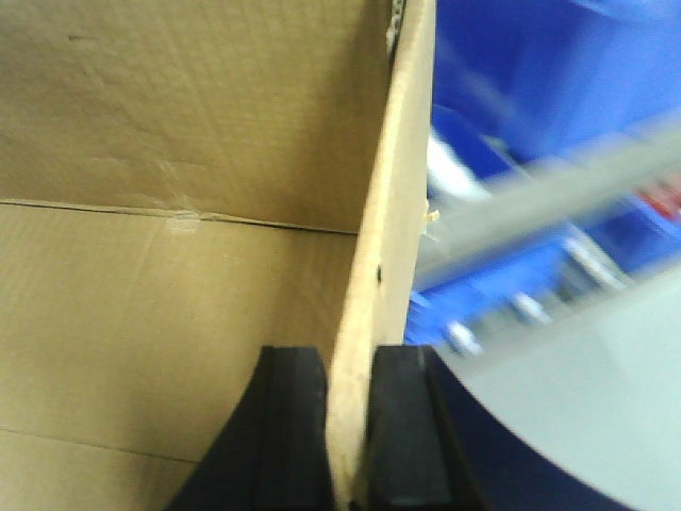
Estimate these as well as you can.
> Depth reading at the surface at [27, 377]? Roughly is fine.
12 in
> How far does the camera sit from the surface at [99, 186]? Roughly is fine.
14 in
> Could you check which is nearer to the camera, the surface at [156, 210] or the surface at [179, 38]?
The surface at [179, 38]
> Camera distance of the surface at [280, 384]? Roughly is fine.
4 in
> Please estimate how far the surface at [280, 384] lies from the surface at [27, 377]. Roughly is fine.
11 in
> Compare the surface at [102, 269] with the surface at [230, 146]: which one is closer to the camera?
The surface at [230, 146]
